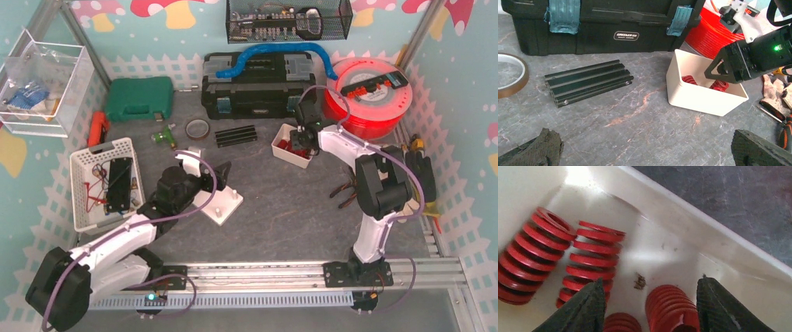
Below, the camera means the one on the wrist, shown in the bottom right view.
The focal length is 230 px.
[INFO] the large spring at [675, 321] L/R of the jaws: right
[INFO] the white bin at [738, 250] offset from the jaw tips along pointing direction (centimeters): 1.5
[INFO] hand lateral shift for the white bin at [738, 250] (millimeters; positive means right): 42
